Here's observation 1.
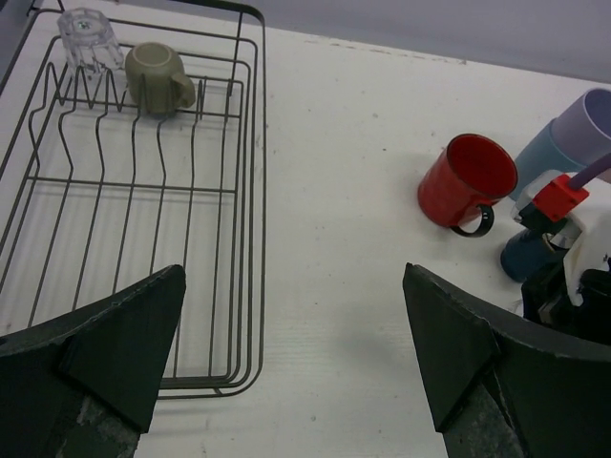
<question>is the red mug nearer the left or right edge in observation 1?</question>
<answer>Right.</answer>
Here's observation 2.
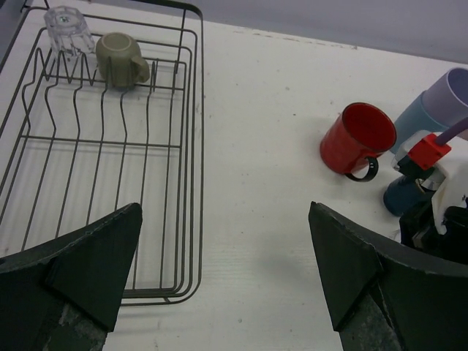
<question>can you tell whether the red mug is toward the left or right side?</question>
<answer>Right.</answer>
